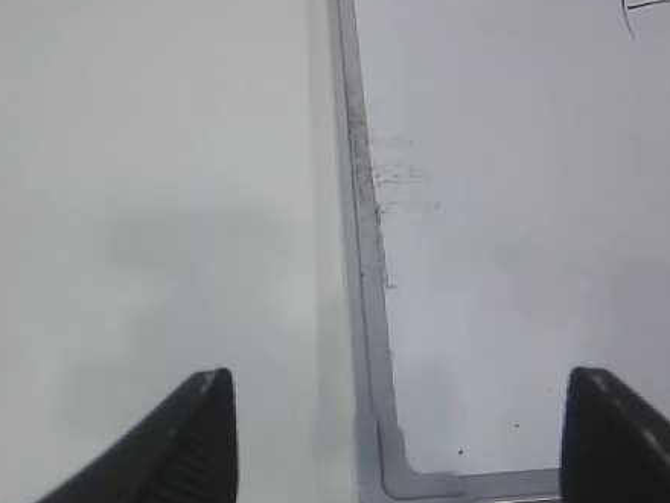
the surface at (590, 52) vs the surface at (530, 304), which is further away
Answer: The surface at (590, 52)
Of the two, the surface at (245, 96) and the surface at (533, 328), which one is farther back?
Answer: The surface at (245, 96)
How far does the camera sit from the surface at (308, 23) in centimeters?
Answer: ~49.7 cm
